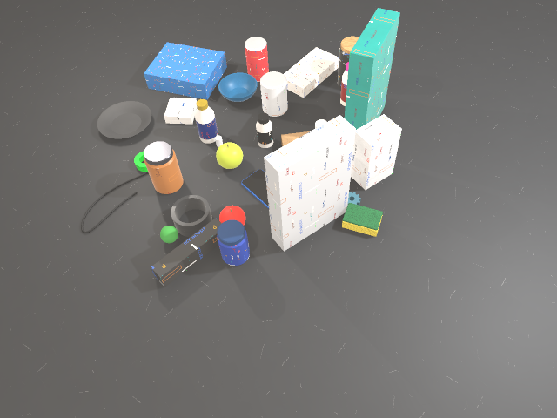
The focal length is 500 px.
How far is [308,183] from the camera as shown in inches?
41.10

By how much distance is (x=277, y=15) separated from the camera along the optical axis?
1.765 meters

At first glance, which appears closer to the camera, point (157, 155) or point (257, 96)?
point (157, 155)

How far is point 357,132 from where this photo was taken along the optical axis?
3.861ft

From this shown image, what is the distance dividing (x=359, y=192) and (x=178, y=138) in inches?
21.17

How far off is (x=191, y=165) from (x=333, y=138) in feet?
1.641

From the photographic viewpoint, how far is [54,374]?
40.59 inches

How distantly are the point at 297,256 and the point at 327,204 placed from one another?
142 mm

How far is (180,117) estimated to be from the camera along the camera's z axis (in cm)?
143.8

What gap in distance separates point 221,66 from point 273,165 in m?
0.716

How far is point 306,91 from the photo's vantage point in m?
1.496

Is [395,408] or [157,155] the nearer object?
[395,408]

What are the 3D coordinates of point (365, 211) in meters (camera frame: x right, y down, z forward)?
(0.211, 0.005, 1.201)

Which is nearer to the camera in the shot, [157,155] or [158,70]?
[157,155]

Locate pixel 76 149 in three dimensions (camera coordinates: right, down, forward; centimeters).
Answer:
(-57.4, -16.9, 141.5)

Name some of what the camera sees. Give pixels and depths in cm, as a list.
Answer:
- jar (233, 242): 108.6 cm
- box (371, 68): 114.3 cm

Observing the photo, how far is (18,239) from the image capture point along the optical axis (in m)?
1.238

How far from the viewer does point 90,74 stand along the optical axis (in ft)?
5.294
